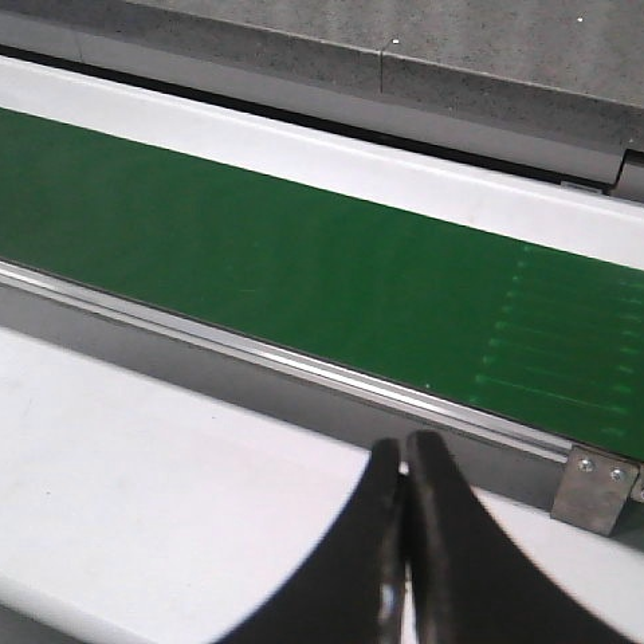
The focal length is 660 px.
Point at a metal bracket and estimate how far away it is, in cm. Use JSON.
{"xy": [597, 482], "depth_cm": 33.9}
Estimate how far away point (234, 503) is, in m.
0.374
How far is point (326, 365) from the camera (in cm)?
36.2
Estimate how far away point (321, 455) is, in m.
0.399
